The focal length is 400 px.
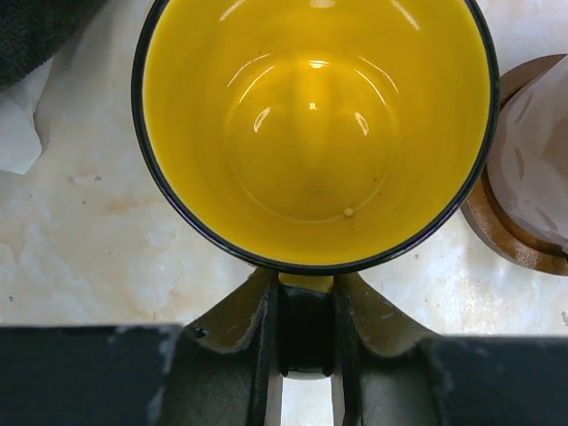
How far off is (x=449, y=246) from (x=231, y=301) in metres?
0.143

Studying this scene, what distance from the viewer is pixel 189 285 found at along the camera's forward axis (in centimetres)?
20.9

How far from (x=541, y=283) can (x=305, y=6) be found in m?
0.175

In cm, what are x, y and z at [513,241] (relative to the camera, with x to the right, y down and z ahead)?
(11.1, 1.4, 18.9)

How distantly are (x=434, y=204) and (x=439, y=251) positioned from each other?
112 millimetres

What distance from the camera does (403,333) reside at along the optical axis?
0.073 meters

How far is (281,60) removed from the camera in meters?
0.145

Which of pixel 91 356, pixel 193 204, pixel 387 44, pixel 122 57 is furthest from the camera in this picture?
pixel 122 57

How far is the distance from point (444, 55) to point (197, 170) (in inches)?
3.04

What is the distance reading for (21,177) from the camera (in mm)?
215

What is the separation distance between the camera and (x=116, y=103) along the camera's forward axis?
8.37 inches

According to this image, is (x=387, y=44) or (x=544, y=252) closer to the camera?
(x=387, y=44)

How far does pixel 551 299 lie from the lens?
19.7 cm

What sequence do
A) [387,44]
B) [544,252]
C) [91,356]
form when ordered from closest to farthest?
[91,356], [387,44], [544,252]

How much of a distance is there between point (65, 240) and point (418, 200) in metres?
0.183

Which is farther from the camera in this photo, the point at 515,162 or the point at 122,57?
the point at 122,57

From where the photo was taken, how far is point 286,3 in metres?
0.124

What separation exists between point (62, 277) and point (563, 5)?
11.66 inches

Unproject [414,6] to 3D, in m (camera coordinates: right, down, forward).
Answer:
(0.036, -0.058, 0.109)

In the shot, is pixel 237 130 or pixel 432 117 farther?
pixel 237 130

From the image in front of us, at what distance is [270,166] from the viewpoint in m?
0.155

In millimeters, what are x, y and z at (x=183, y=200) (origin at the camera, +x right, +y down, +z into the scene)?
(-23, -3, 95)

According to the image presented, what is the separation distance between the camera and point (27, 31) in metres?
0.147
